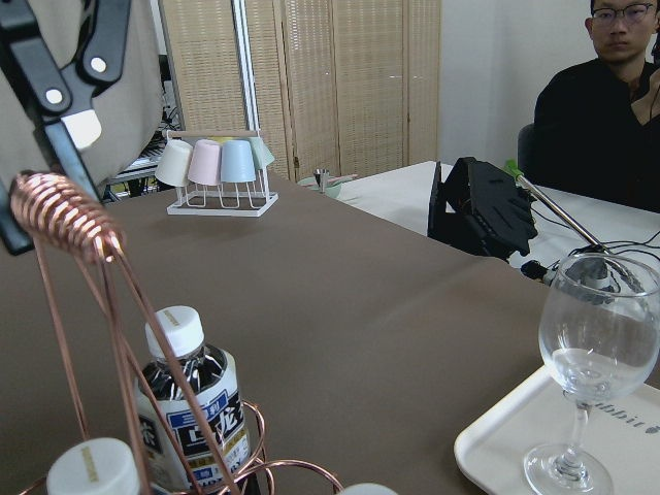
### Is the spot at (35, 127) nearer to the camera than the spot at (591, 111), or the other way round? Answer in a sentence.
The spot at (35, 127) is the nearer one.

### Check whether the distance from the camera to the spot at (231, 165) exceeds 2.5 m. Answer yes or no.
no

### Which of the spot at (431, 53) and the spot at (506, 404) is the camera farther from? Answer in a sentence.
I'd go with the spot at (431, 53).

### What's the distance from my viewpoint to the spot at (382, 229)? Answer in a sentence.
I'd say 0.931 m.

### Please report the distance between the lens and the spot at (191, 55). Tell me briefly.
Looks like 1.675 m.

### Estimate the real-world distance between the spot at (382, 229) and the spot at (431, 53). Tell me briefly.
Approximately 1.832 m.

